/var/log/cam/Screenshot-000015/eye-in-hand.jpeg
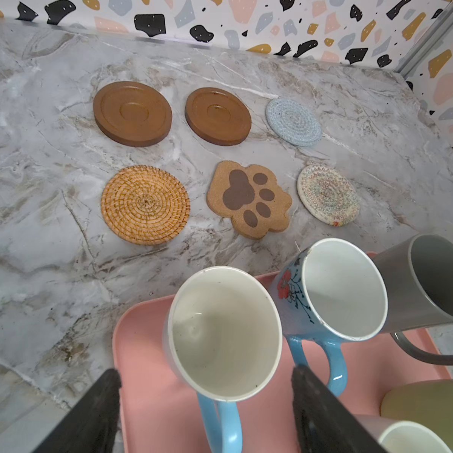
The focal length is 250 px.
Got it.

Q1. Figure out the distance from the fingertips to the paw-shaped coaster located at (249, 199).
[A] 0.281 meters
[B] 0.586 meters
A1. [A]

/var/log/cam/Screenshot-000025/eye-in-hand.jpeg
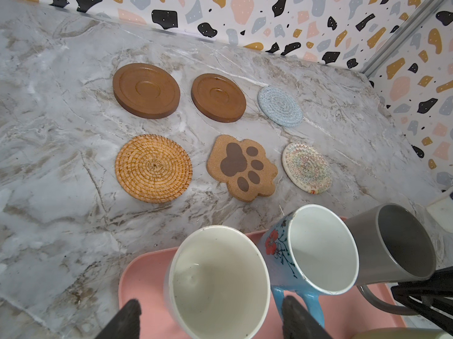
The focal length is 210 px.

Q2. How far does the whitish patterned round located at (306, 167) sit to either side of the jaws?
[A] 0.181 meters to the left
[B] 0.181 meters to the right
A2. [B]

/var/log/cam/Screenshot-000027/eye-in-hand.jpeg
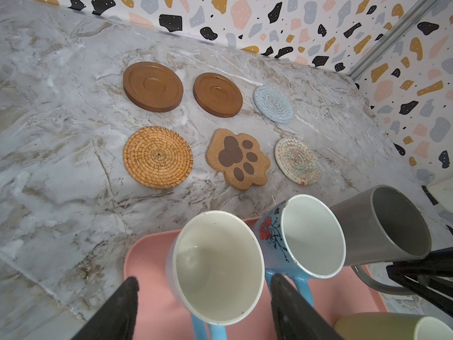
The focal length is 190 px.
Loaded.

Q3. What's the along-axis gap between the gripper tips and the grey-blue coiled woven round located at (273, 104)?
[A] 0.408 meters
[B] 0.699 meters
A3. [A]

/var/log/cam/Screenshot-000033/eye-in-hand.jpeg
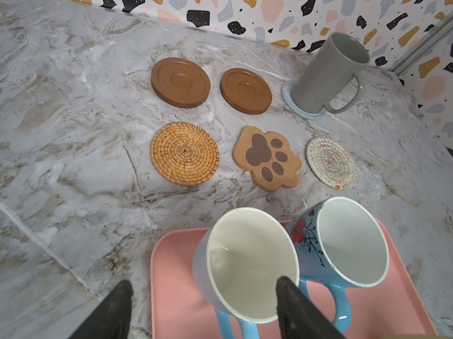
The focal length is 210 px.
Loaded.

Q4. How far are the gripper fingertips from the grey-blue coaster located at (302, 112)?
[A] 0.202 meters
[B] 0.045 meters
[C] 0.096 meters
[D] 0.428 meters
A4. [D]

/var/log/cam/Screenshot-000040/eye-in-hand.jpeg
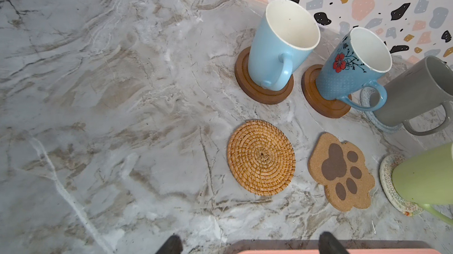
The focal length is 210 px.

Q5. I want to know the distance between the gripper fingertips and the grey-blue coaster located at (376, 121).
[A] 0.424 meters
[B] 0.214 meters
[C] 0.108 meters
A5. [A]

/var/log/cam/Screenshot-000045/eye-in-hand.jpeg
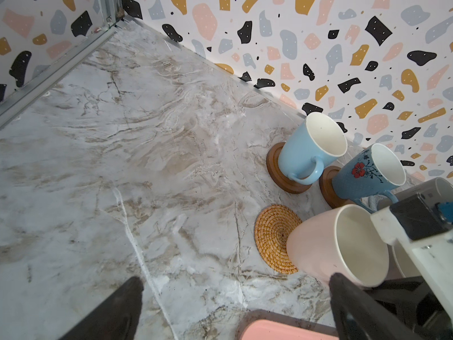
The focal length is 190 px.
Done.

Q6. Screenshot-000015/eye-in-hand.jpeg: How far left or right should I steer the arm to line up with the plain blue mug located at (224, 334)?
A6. 0.019 meters to the right

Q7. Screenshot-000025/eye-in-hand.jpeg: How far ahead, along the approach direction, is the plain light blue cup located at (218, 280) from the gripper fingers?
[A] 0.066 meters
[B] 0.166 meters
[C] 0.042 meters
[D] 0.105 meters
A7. [D]

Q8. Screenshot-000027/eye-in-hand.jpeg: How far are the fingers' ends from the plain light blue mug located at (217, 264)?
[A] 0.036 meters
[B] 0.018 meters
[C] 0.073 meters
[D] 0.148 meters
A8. [D]

